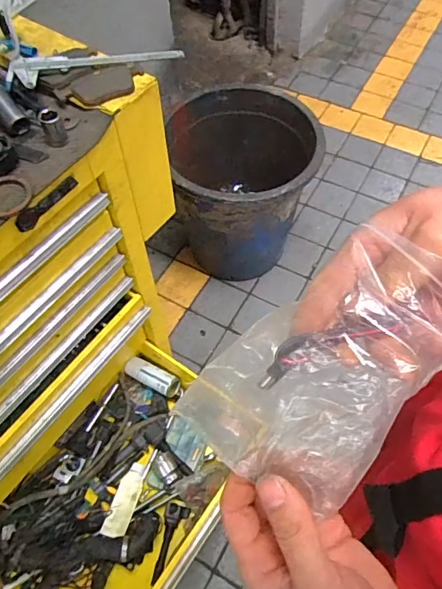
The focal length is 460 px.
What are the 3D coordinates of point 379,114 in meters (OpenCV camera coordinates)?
(0.746, -0.844, 2.179)

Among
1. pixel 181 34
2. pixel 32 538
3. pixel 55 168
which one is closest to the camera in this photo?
pixel 55 168

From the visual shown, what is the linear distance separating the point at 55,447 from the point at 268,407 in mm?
972

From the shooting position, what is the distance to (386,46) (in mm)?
2446

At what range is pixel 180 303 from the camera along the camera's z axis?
1632mm

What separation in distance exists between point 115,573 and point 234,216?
0.937 m

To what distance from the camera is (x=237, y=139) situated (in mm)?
1589

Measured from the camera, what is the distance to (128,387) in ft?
3.959

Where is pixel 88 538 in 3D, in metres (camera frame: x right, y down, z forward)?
(-0.286, 0.526, 1.001)

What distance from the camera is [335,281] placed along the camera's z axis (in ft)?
0.944

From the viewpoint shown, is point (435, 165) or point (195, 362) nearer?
point (195, 362)

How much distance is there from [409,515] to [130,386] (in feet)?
3.027

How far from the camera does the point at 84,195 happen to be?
2.130 feet

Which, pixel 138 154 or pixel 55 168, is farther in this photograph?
pixel 138 154

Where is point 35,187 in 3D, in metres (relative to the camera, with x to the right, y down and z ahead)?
(-0.222, -0.128, 0.557)

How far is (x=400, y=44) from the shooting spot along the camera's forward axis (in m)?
2.434

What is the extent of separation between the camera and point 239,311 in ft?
5.439

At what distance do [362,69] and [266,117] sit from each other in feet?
3.801

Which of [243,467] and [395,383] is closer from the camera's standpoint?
[395,383]

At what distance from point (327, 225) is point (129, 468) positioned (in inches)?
46.71

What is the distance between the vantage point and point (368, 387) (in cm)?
26.4

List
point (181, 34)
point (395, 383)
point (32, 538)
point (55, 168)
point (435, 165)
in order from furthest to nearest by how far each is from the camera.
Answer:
point (181, 34)
point (435, 165)
point (32, 538)
point (55, 168)
point (395, 383)

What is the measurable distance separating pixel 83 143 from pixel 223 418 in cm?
44.8
